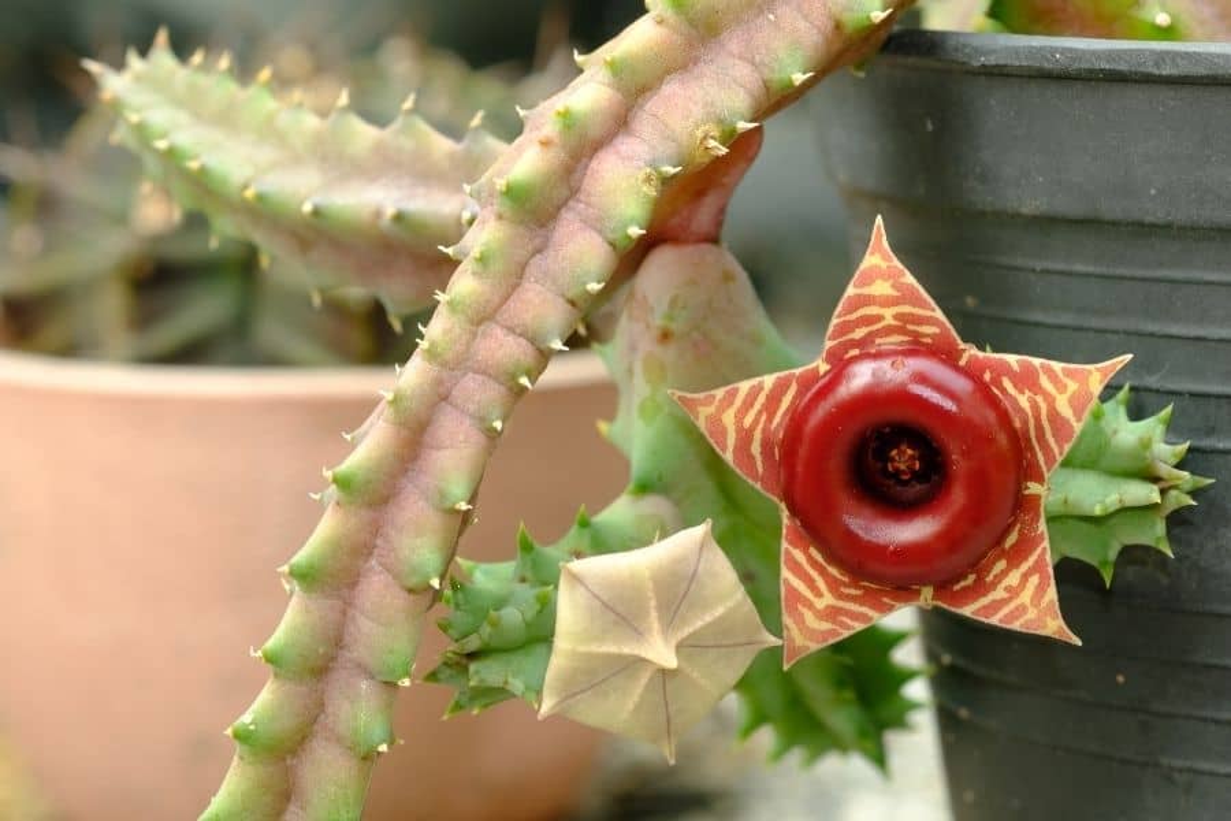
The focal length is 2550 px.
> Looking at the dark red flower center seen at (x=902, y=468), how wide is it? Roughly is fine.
My estimate is 31 mm.
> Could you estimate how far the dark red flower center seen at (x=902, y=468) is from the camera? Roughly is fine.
Its depth is about 330 mm.
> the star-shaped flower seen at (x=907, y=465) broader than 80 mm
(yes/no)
No.
